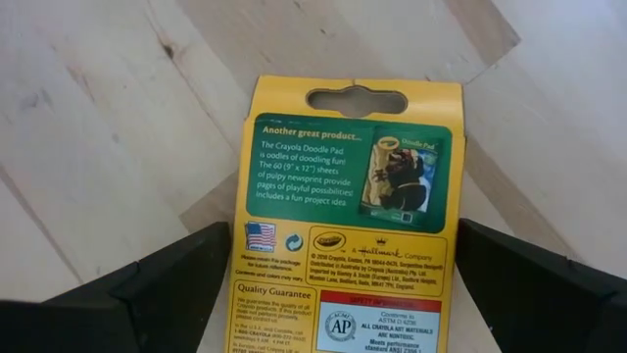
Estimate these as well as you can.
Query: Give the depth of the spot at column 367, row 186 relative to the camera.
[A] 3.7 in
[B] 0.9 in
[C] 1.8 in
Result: A
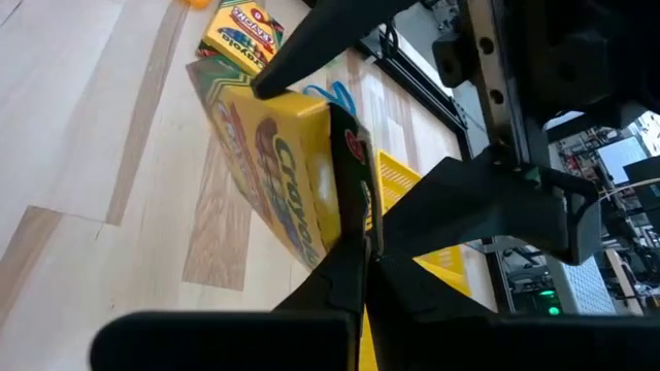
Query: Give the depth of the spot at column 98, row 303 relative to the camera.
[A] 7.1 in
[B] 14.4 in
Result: A
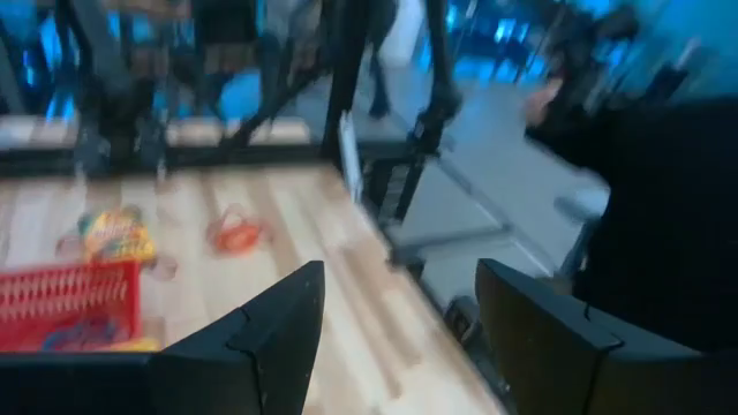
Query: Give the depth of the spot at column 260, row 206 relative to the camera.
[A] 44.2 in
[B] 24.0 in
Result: B
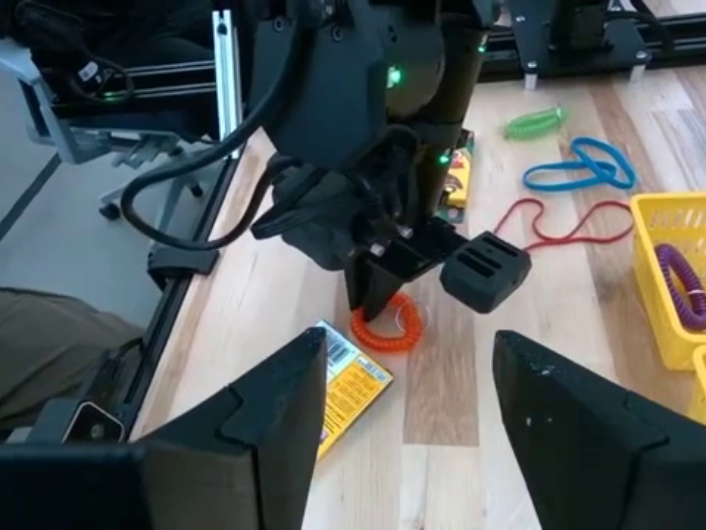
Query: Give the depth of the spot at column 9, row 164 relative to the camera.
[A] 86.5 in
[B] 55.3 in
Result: A
